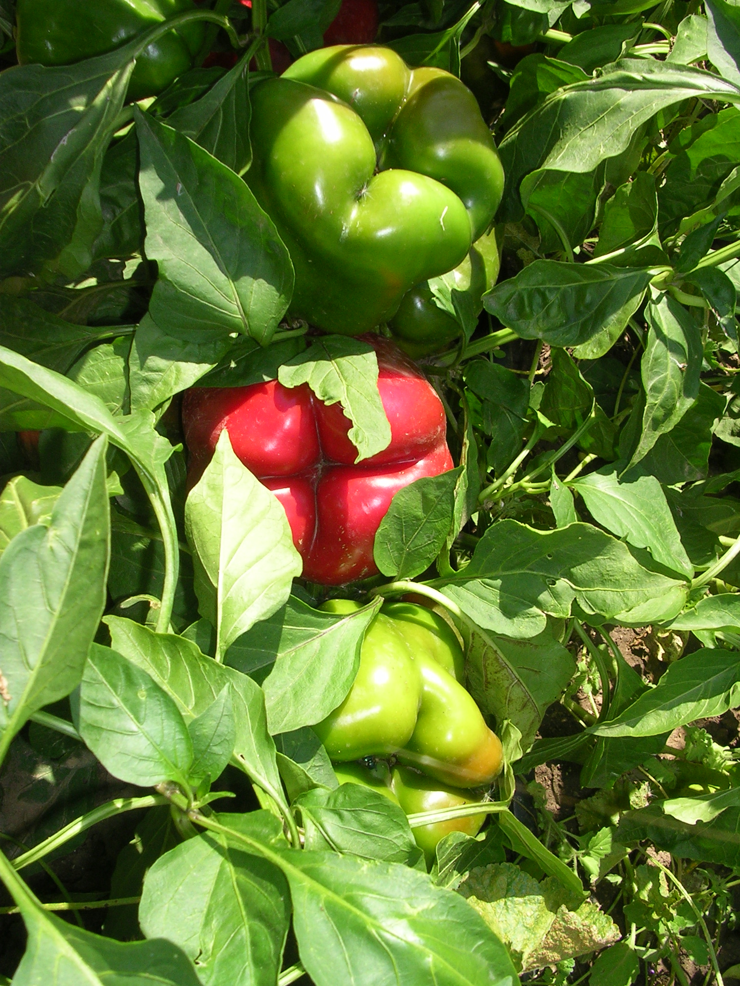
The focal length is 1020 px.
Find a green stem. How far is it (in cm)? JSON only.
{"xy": [167, 540], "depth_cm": 31.7}
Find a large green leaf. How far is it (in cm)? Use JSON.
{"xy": [556, 580], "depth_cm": 36.4}
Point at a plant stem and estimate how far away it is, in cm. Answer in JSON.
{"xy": [84, 824], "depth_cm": 27.9}
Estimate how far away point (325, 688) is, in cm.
33.7
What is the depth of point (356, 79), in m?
0.349
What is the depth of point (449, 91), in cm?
36.0
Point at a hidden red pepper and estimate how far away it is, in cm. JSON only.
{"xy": [324, 459], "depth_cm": 38.6}
